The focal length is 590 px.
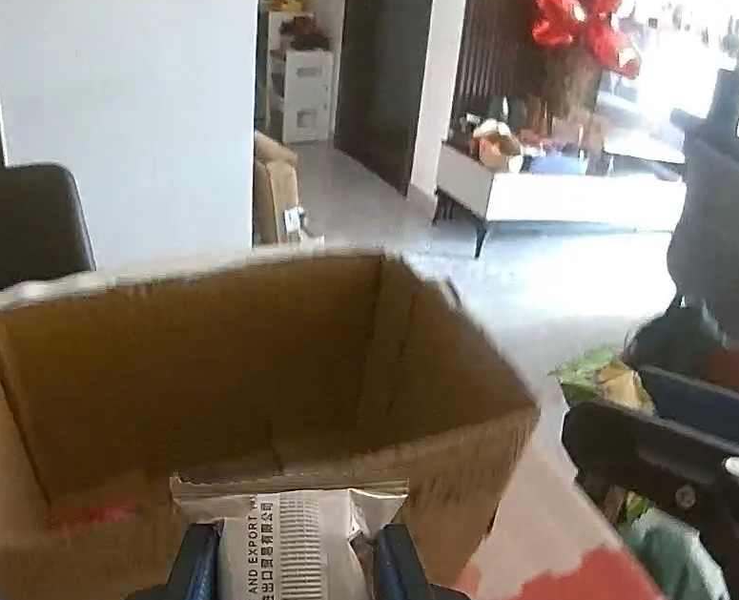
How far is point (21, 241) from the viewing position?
0.579 meters

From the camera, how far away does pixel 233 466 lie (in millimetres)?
369

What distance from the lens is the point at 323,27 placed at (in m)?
3.480

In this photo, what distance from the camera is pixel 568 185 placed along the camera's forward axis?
7.980 ft

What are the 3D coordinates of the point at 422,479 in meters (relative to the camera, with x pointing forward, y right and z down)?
(0.223, 0.022, 0.070)

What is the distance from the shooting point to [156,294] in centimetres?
28.8

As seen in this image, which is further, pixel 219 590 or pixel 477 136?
pixel 477 136

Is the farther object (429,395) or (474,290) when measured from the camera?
(474,290)

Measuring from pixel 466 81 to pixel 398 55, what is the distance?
0.687 m

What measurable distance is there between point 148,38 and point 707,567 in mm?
1360

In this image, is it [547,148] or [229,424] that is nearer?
[229,424]

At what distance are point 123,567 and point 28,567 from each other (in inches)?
1.36

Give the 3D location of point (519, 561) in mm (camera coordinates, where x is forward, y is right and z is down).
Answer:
(343, 101, 163)

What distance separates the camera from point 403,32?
2.870 metres

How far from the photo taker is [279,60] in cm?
343.4

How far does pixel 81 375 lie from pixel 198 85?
1.150m

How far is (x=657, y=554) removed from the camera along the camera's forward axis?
47.1cm

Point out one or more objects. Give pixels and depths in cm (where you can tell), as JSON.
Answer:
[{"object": "box floor", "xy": [93, 512]}, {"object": "open cardboard box", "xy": [207, 355], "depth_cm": 32.2}]
